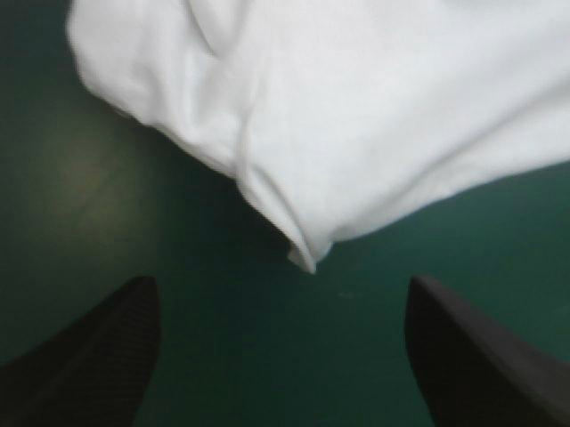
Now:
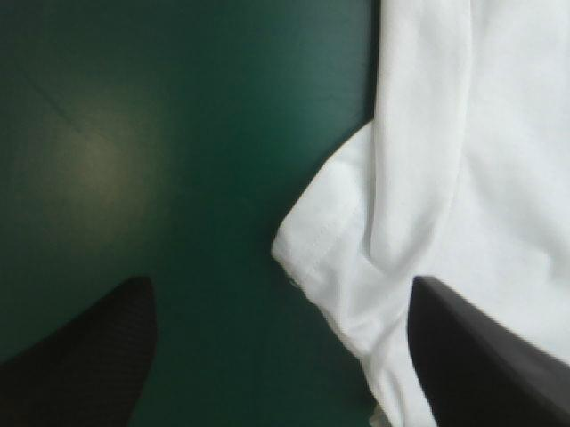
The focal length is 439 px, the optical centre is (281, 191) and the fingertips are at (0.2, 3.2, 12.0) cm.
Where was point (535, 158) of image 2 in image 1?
out of view
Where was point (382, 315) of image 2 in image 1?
[232, 105]
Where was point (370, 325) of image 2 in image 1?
[221, 124]
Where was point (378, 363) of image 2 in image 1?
[244, 164]
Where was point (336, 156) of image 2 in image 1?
out of view
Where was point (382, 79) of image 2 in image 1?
out of view
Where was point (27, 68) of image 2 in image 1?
out of view
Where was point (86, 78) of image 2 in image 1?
out of view
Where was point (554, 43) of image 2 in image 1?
out of view
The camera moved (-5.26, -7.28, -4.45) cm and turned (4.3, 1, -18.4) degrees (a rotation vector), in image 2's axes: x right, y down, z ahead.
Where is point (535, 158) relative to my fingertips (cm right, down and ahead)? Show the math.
Same point in image 1: out of view, so can't triangulate
Depth by eye ≈ 19.5 cm
Right of the camera ≈ 11.1 cm
Down from the camera ≈ -1.4 cm
From the fingertips = (right, down, depth) − fingertips = (11.1, -1.4, 19.5) − (0.2, 3.2, 12.0) = (10.9, -4.6, 7.5) cm
Would the fingertips close on that exact spot? no
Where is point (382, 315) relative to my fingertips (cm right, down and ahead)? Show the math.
Same point in image 1: (232, 105)
Lens distortion: small
Corrected for the turn = (232, 105) rotated by (-4.3, -1, 18.4) degrees = (249, 126)
Shift in y = 126 − 315 = -189 px
Pixels from centre = 126 − 191 = -65 px
Depth = (focal length × move down − pixels from centre × move ahead) ÷ shift = (439 × (-7.28) − (-65) × (-4.45)) ÷ (-189) = (-3195.92 − 289.25) ÷ (-189) = -3485.17 ÷ (-189) = 18.4 cm
Right of the camera = (x − centre x) × depth ÷ focal length = (382 − 281) × 18.4 ÷ 439 = 4.2 cm
Down from the camera = (y − centre y) × depth ÷ focal length = (315 − 191) × 18.4 ÷ 439 = 5.2 cm
From the fingertips = (right, down, depth) − fingertips = (4.2, 5.2, 18.4) − (0.2, 3.2, 12.0) = (4.0, 2.0, 6.4) cm
Would the fingertips close on that exact spot? no
